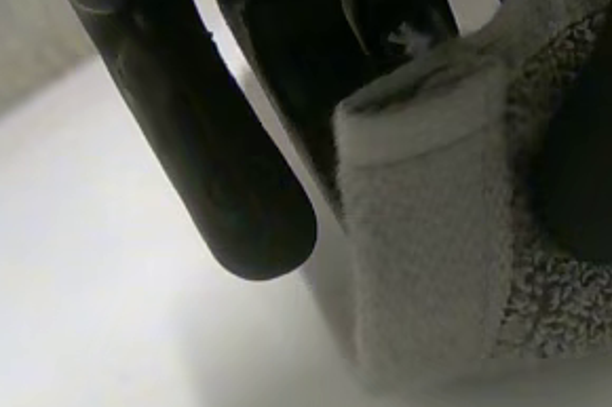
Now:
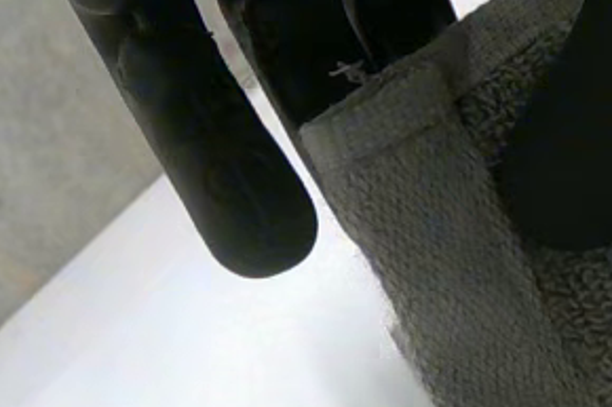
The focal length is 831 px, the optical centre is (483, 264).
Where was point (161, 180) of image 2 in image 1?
[19, 108]
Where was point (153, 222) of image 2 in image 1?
out of view
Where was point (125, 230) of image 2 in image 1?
out of view
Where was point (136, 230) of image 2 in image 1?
out of view
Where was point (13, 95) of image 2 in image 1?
out of view
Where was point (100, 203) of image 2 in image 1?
out of view
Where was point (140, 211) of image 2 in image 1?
out of view
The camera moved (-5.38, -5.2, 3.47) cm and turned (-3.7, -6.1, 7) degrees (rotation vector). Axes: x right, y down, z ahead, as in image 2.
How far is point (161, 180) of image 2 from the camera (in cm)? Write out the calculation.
Same point in image 1: (19, 108)
Lens distortion: small
Corrected for the turn = (19, 108) rotated by (3.7, 6.1, -7) degrees = (106, 112)
Disparity in y = 112 − 180 = -68 px
Pixels from centre = 112 − 264 = -152 px
Depth = (focal length × move down − pixels from centre × move ahead) ÷ disparity = (831 × (-5.2) − (-152) × 3.47) ÷ (-68) = (-4321.2 − (-527.44)) ÷ (-68) = -3793.76 ÷ (-68) = 55.8 cm
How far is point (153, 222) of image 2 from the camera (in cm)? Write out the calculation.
Same point in image 1: out of view, so can't triangulate
Depth ≈ 49.4 cm
